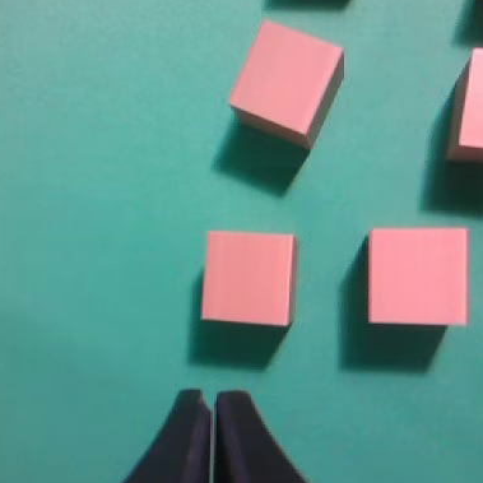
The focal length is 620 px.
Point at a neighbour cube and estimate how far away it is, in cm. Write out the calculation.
Position in the image: (418, 265)
Edges: (370, 277), (467, 277)
Size in pixels = 467 − 370 = 97 px
Real size ≈ 2.8 cm
Depth = focal length × real size / size in pixels = 620 × 2.8 / 97 = 17.9 cm
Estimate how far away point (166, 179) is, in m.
0.241
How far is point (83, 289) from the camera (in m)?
0.248
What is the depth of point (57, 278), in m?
0.249
